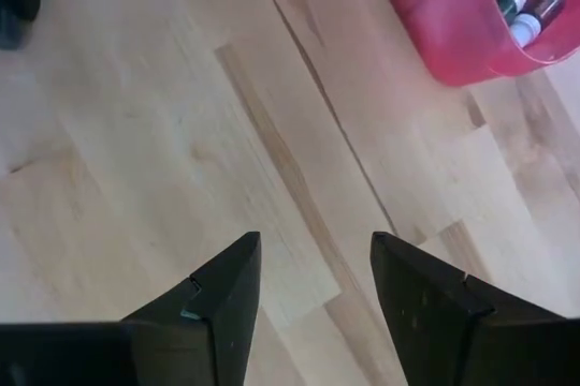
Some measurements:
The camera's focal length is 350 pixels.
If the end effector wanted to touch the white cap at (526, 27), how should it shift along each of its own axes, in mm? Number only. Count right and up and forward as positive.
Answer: 129, 75, 131
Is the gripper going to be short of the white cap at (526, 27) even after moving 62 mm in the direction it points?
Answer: Yes
